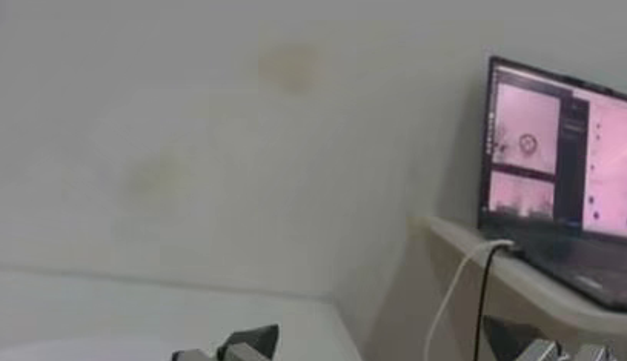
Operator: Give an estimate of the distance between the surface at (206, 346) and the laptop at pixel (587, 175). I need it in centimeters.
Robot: Approximately 59.7 cm
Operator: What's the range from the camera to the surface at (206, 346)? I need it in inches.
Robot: Approximately 21.9 in
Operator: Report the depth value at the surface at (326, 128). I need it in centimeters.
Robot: Approximately 72.1 cm
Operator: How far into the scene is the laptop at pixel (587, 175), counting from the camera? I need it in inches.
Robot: Approximately 29.1 in
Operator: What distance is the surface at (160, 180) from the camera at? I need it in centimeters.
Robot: Approximately 68.5 cm
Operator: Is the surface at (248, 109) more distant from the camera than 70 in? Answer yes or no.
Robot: No
